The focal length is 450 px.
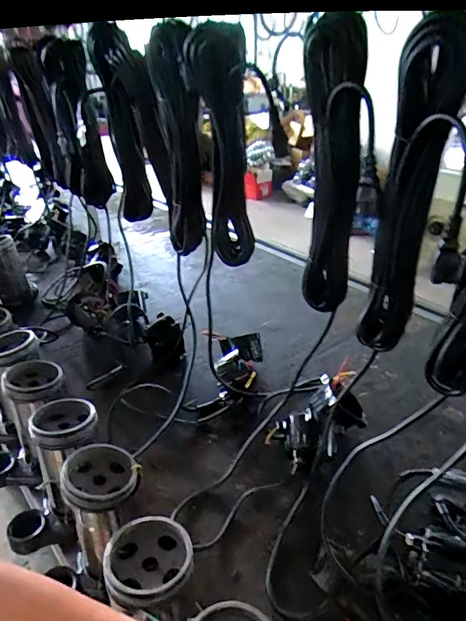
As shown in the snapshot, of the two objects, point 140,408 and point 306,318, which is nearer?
point 140,408

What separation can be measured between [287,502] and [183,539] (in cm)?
27.6

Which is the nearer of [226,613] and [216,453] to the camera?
[226,613]

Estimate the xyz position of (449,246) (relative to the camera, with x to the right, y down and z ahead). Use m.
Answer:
(0.198, -0.058, 0.413)

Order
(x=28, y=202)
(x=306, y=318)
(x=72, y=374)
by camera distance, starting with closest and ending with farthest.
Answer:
(x=72, y=374)
(x=306, y=318)
(x=28, y=202)

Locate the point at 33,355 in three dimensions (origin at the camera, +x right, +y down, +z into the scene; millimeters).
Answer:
(-354, 80, 804)

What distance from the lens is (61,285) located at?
1419 millimetres

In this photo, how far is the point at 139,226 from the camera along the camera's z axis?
1.876m

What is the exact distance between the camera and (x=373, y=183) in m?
0.461

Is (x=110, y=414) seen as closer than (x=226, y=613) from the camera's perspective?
No

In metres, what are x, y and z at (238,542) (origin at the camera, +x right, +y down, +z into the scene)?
(0.008, 0.349, 0.680)

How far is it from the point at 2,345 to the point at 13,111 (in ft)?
1.893

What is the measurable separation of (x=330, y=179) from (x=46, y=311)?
38.38 inches

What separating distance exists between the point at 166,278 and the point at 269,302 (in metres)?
0.343

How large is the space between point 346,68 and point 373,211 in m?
0.142

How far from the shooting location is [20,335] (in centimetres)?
84.9

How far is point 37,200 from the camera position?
6.910ft

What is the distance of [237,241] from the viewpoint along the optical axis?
75.9 centimetres

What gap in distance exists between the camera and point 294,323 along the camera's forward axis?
1.238 meters

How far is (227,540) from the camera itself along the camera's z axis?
0.682m

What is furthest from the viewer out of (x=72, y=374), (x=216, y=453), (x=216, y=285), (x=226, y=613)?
(x=216, y=285)

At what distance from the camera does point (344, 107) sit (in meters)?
0.463

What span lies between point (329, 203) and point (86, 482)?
45.7cm
